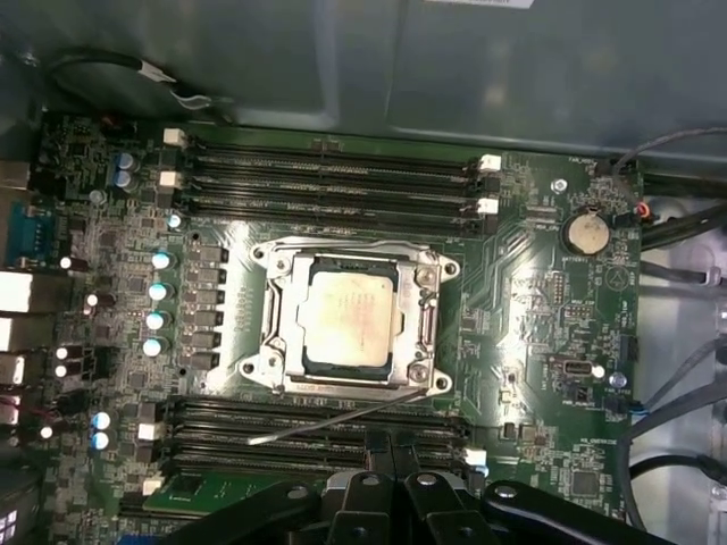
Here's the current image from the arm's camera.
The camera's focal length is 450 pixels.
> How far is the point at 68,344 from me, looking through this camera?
Approximately 0.215 meters
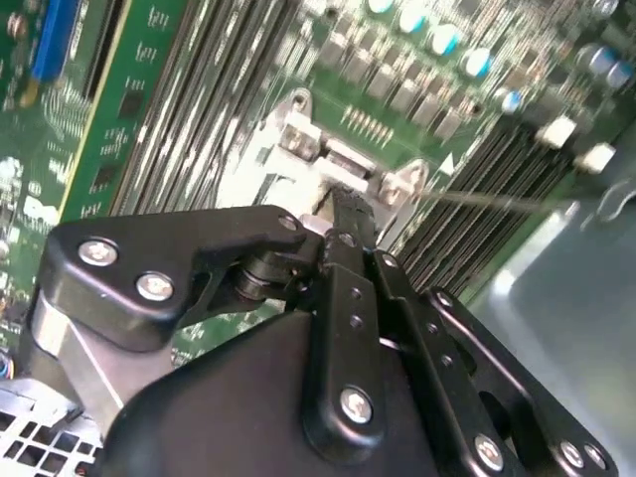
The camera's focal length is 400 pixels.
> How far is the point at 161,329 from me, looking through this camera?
Approximately 0.066 meters
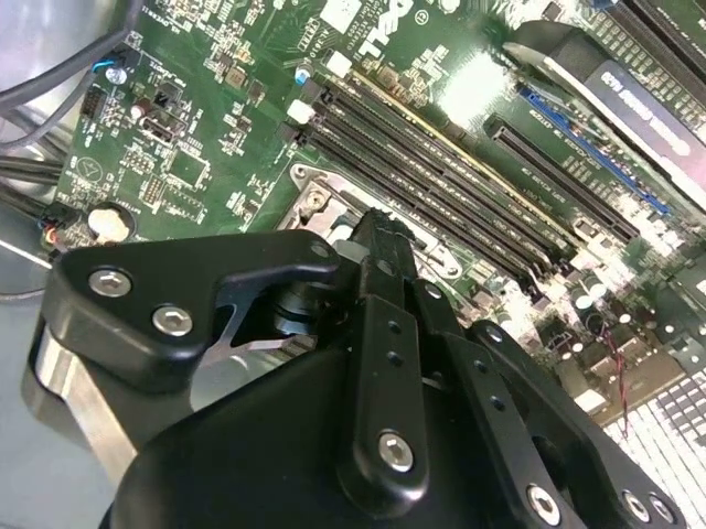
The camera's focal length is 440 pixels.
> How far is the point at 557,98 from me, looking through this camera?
Approximately 0.128 meters
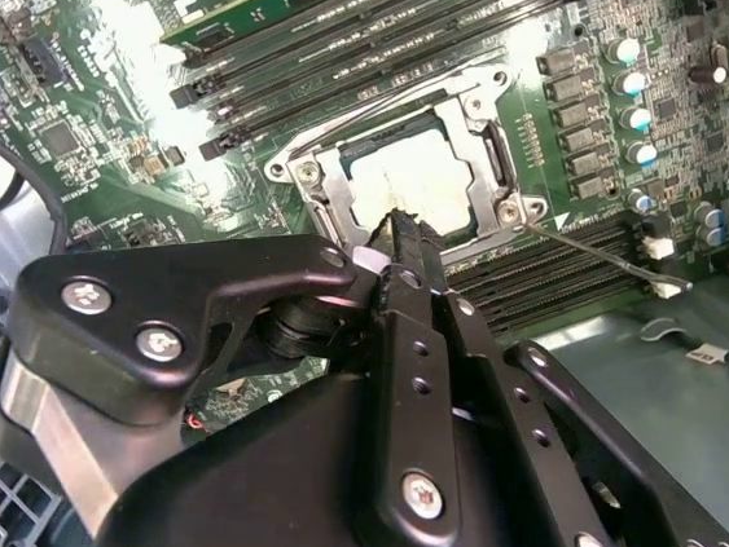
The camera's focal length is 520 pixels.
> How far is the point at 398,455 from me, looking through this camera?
Approximately 0.066 meters
